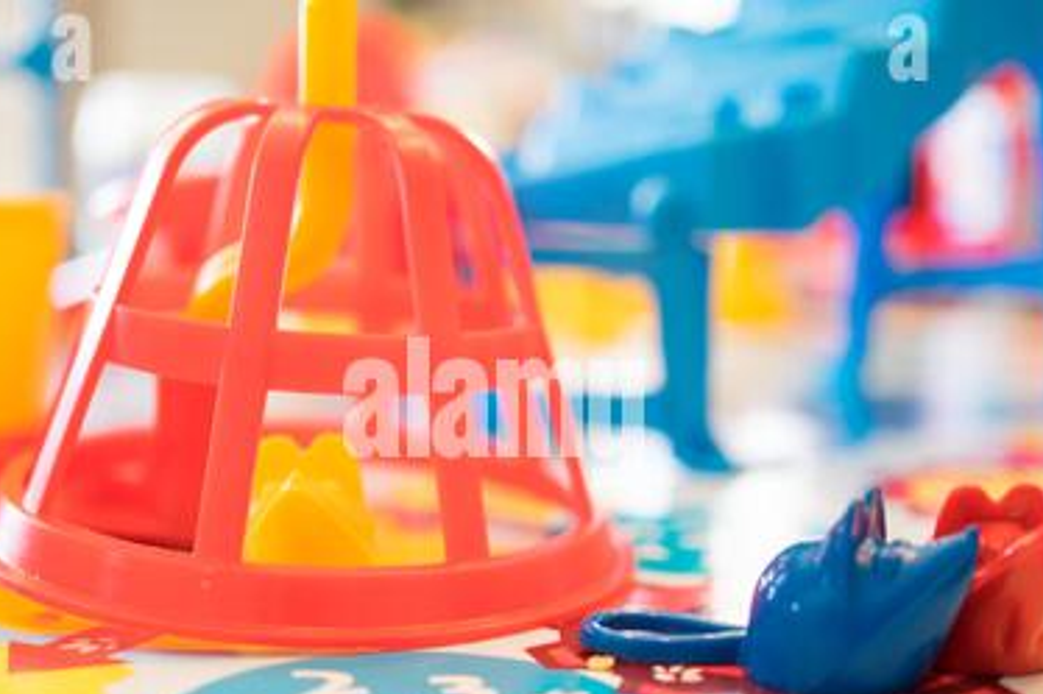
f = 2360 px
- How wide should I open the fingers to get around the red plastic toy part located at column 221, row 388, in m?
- 0.09 m.
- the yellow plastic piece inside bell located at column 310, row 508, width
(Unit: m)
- 0.02 m.
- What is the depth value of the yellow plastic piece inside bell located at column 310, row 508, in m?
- 0.34 m.
